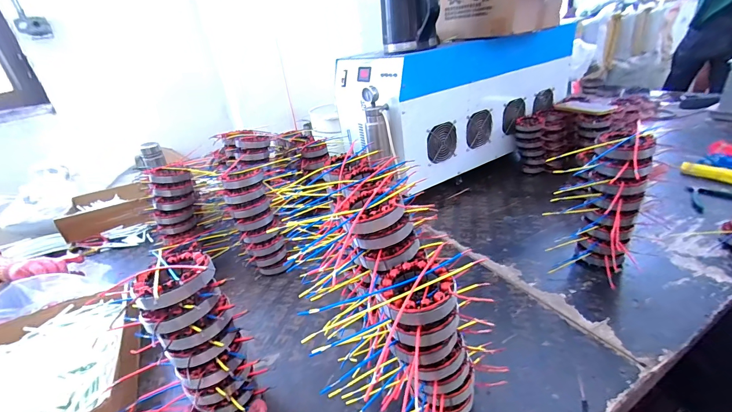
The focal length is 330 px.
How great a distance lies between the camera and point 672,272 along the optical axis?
0.642 meters

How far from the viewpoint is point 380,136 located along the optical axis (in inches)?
35.71

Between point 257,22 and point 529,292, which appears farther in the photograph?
point 257,22

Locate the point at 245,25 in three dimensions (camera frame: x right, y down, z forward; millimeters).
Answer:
(-579, -869, 1611)

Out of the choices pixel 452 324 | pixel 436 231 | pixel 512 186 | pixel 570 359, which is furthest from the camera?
pixel 512 186

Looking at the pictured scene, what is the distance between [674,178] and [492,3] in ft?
2.276

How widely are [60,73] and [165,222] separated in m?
1.283

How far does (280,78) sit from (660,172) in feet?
4.737

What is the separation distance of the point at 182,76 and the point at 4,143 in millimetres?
785

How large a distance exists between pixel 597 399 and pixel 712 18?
2.532 m

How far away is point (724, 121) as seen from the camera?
121.5 centimetres

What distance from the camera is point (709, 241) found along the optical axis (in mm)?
697

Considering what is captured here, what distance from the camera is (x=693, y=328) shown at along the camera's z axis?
532 millimetres

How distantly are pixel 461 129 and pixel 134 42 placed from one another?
158.5 cm

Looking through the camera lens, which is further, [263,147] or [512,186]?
[512,186]

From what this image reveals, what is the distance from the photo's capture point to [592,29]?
7.432 feet

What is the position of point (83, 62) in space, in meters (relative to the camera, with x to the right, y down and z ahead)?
(-1.292, -0.656, 1.530)

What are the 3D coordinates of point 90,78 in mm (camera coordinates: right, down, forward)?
(-1290, -597, 1563)

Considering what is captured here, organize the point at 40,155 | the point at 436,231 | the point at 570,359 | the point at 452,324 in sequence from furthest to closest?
the point at 40,155 > the point at 436,231 > the point at 570,359 > the point at 452,324

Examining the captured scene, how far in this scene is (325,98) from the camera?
1580 mm

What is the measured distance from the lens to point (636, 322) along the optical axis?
1.834ft

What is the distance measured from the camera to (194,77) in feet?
5.597

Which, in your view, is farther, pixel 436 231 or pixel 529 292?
pixel 436 231
